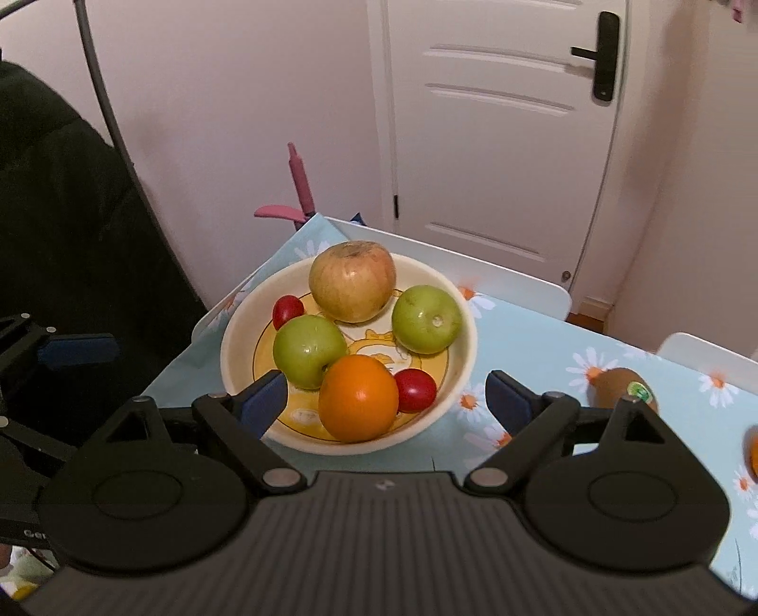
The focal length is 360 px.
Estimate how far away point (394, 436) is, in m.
0.203
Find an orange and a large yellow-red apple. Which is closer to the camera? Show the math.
Orange: at (358, 397), depth ≈ 20.5 cm
Large yellow-red apple: at (352, 280), depth ≈ 27.1 cm
Compare the depths: 20.5 < 27.1
Answer: orange
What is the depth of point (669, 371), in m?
0.242
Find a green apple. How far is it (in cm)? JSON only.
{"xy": [311, 349], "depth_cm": 23.7}
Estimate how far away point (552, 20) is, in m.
0.690
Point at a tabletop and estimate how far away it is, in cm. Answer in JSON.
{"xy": [530, 331], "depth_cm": 29.6}
